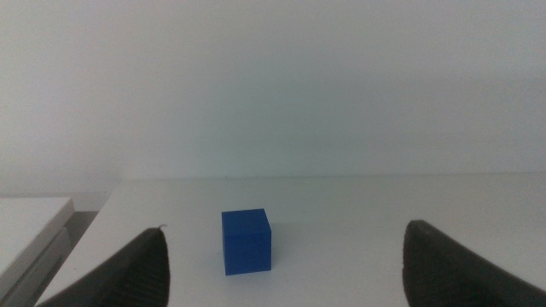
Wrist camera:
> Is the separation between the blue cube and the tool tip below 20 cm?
no
